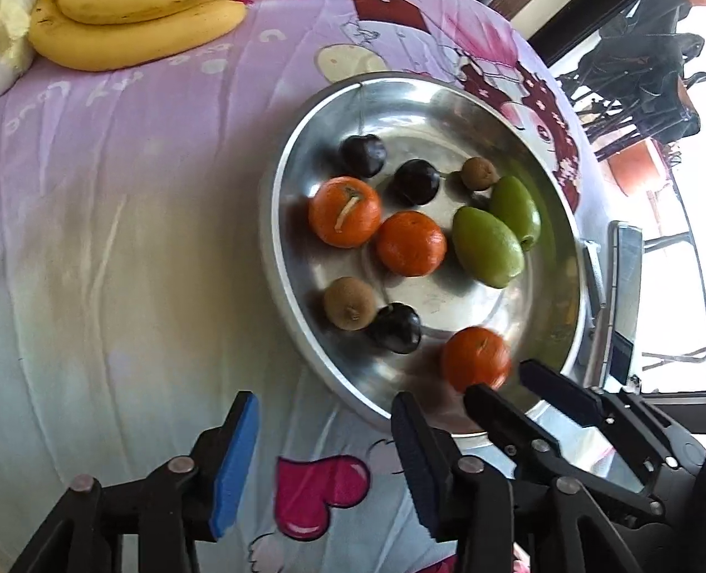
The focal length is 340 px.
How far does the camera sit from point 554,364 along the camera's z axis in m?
0.204

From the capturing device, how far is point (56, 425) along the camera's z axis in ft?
0.374

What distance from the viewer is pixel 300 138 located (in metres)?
0.165

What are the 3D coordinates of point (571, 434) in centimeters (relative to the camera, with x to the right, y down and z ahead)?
(19.4, 12.2, 23.2)

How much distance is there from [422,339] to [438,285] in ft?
0.119

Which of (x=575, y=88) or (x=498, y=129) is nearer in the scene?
(x=498, y=129)

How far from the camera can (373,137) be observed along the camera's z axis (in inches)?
7.51

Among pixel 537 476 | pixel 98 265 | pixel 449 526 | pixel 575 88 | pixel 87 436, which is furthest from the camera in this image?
pixel 575 88

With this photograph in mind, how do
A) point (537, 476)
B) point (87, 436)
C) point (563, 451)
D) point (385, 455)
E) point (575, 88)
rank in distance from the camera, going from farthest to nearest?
point (575, 88)
point (563, 451)
point (385, 455)
point (87, 436)
point (537, 476)

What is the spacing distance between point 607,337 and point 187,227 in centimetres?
30.9

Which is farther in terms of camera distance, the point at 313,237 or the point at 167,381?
the point at 313,237

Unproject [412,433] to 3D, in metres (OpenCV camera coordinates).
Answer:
(0.018, 0.042, 0.092)

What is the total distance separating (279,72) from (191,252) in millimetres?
139

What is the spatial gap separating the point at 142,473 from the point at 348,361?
0.398 feet

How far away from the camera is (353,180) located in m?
0.170

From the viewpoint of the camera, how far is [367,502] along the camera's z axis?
0.160 metres

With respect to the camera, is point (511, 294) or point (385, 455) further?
point (511, 294)

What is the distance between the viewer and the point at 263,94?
0.188 m

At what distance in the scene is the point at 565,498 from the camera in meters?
0.061

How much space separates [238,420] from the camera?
90 millimetres

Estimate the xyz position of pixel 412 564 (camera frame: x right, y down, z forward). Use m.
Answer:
(0.043, 0.174, 0.160)

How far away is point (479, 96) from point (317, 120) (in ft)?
0.592

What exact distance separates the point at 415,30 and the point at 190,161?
10.15 inches
